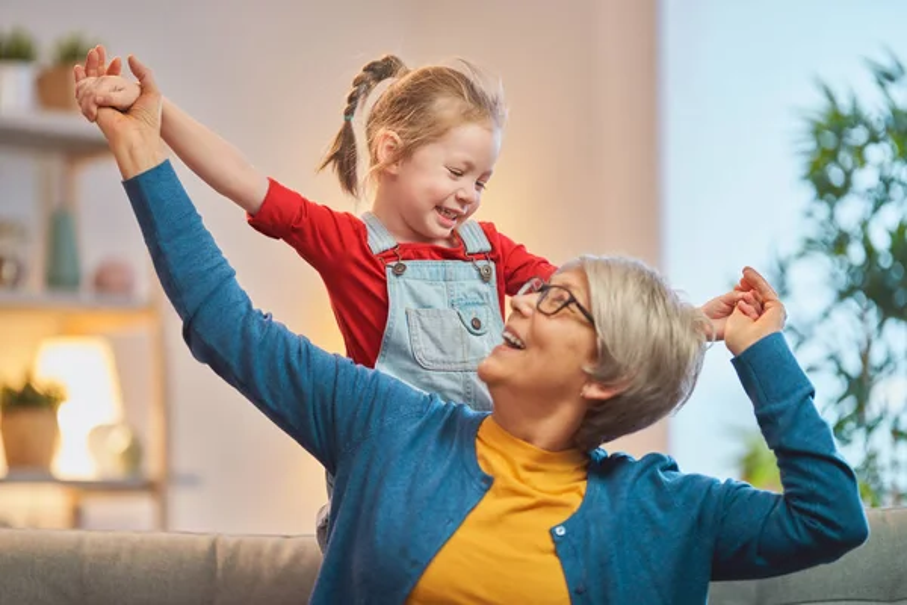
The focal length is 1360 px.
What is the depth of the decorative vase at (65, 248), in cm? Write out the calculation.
Endpoints: (63, 206), (63, 290)
Actual size ≈ 25.2 cm
Size in the image = 290 − 206 = 84 px
Distance from the camera = focal length × actual size / size in the image = 1360 × 25.2 / 84 = 408.0 cm
